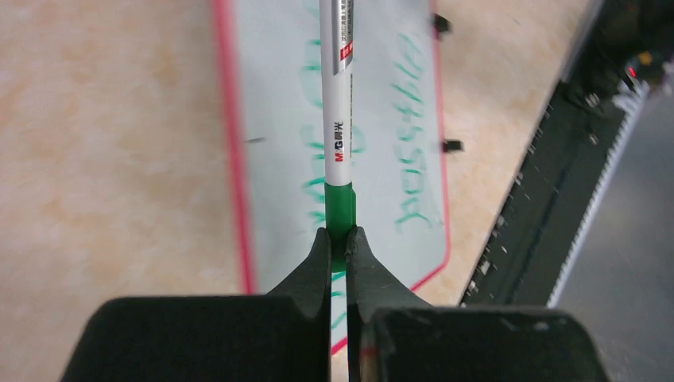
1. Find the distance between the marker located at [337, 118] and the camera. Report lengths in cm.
12.1 cm
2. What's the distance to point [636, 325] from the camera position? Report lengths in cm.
49.5 cm
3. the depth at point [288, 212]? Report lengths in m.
0.207 m
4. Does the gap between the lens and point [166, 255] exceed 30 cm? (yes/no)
yes
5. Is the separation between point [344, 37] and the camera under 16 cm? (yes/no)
yes
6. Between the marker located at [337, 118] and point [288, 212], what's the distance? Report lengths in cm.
9.9 cm
